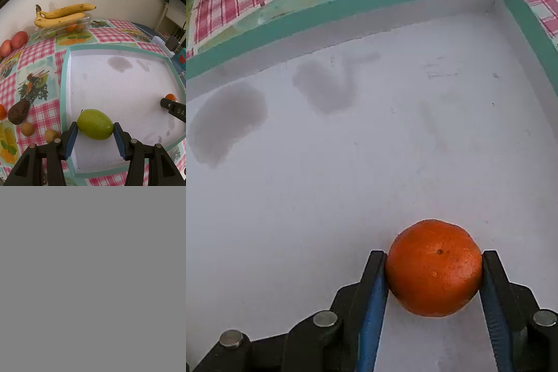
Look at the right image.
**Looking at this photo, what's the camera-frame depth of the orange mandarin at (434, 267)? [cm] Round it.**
10 cm.

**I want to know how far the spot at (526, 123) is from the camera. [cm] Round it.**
14 cm.

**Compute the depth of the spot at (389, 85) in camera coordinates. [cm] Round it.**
16 cm.

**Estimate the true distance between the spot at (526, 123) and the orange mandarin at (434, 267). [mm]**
86 mm.

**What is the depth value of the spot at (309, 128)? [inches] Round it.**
6 in.

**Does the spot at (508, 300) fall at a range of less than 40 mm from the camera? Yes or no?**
No.

